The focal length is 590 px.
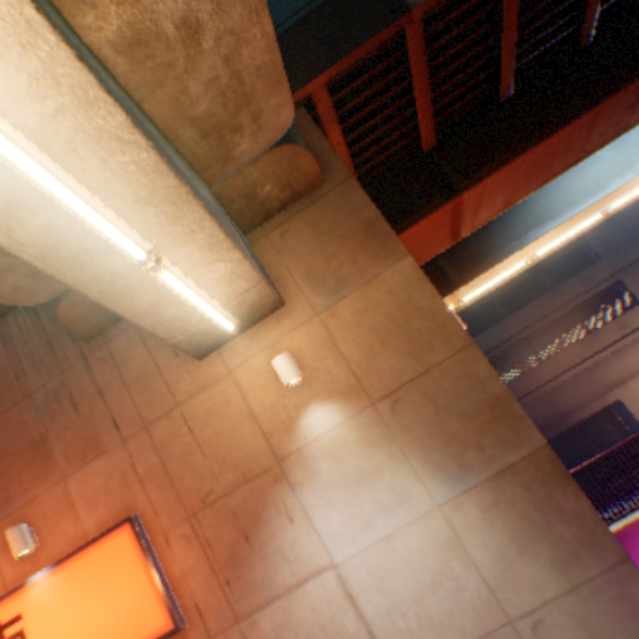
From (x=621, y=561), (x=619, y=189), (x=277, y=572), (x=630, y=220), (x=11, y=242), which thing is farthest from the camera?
(x=630, y=220)

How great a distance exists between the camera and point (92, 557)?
7.69 m

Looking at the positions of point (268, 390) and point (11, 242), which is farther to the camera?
point (268, 390)

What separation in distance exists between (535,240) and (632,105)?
188 inches

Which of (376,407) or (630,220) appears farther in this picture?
(630,220)

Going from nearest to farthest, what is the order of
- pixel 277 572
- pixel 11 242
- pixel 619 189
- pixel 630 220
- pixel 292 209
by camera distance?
pixel 11 242
pixel 277 572
pixel 292 209
pixel 619 189
pixel 630 220

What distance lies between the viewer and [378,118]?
37.5 ft

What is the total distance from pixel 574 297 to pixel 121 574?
29878 millimetres

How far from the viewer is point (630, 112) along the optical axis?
13250mm

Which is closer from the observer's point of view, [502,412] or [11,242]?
[11,242]

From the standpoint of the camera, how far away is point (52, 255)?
5.05 metres

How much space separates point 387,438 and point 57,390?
5.14 metres

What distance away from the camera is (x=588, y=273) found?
3262 cm

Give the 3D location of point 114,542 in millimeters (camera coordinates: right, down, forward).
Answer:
(-2874, 3122, 7694)

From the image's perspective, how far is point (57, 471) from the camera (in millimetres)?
8406

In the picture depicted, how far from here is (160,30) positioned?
478 cm

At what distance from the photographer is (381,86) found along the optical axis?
1105 cm

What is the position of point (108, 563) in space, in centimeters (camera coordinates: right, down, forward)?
(-293, 338, 762)

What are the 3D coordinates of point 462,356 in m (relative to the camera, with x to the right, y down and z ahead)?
(1.80, 0.51, 7.70)

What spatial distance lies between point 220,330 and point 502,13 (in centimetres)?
733

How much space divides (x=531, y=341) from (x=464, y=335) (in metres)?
27.2

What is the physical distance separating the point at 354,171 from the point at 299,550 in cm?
743

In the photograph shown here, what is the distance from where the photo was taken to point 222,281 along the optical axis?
274 inches
